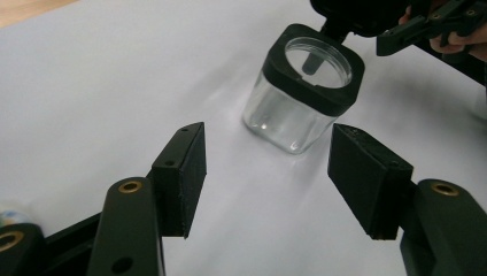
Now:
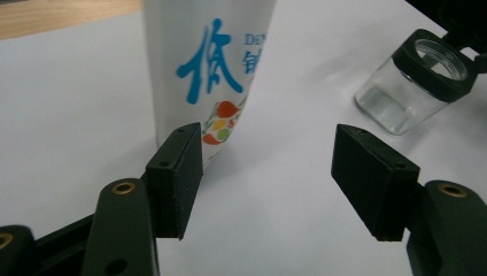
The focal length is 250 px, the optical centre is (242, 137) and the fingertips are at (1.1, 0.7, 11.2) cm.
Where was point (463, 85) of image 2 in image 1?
[347, 94]
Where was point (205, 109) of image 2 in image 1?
out of view
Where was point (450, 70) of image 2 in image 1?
[338, 69]
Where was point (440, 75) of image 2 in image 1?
[318, 86]
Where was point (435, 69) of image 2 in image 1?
[319, 73]
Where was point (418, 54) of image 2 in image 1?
[291, 62]
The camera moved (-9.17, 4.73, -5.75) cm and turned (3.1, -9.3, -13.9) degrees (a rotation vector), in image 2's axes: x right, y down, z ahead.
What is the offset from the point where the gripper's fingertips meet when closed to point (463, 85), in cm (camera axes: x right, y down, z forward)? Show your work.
Match in image 1: (347, 94)
Lens distortion: small
Corrected for the turn = (347, 94) rotated by (-3.1, 9.3, 13.9) degrees = (404, 138)
Shift in x = 404 - 463 = -59 px
Pixels from centre = 404 - 242 = 162 px
Depth = (focal length * move right - pixels from centre * move ahead) / shift = (250 * (-9.17) - 162 * (-5.75)) / (-59) = (-2292.5 - (-931.5)) / (-59) = -1361 / (-59) = 23.1 cm
Right of the camera ≈ 20.7 cm
Down from the camera ≈ -4.8 cm
Offset = (right, down, depth) - fingertips = (20.7, -4.8, 23.1) - (1.1, 0.7, 11.2) = (19.6, -5.5, 11.9) cm
Between the fingers? no
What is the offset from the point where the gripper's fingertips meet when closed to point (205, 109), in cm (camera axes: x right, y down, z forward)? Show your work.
Match in image 1: out of view, so can't triangulate
Estimated depth ≈ 14.7 cm
Right of the camera = (x - centre x) * depth / focal length = (205 - 242) * 14.7 / 250 = -2.2 cm
Down from the camera = (y - centre y) * depth / focal length = (109 - 137) * 14.7 / 250 = -1.6 cm
Offset = (right, down, depth) - fingertips = (-2.2, -1.6, 14.7) - (1.1, 0.7, 11.2) = (-3.3, -2.3, 3.5) cm
Between the fingers? no
